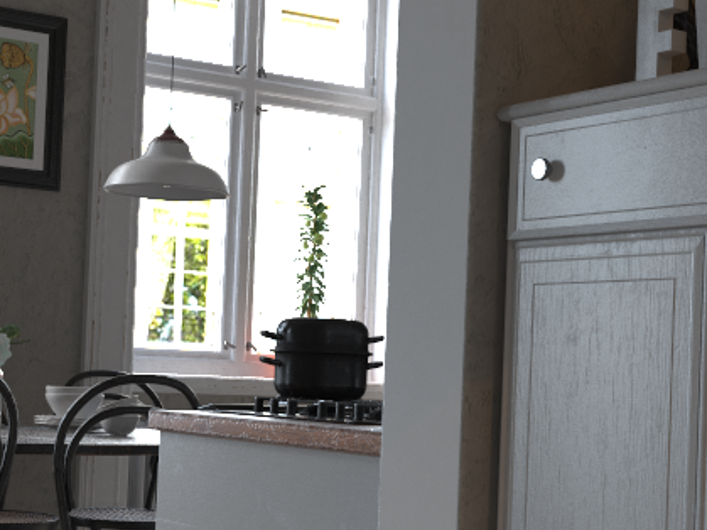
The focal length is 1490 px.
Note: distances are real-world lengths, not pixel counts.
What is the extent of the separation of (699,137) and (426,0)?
51 cm

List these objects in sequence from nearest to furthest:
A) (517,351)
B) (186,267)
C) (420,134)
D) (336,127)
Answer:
(517,351), (420,134), (186,267), (336,127)

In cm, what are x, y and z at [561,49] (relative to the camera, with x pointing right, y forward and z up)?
(28, 205, 29)

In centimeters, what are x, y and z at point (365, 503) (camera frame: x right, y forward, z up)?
(2, 218, -35)

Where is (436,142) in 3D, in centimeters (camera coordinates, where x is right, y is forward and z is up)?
(11, 202, 16)

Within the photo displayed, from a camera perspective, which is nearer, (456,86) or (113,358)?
(456,86)

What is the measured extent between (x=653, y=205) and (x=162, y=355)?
14.2ft

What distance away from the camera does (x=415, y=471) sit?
2.00 meters

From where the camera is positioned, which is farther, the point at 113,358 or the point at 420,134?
the point at 113,358

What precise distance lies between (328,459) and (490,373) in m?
0.40

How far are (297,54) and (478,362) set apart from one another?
29.1 feet

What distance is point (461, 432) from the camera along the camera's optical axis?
193cm

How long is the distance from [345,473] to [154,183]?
2189 millimetres

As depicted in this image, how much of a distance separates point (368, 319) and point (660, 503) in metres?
4.78

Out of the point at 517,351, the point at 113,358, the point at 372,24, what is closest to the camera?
the point at 517,351

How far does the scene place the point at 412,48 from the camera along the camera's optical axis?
2082 millimetres

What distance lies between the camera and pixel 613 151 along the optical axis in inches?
71.2

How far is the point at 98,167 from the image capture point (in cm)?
532

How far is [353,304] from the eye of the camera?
6.49 metres

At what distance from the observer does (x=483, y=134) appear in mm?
1966

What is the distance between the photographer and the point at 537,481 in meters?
1.88

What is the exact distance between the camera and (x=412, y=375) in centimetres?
203

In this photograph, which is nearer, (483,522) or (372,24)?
(483,522)
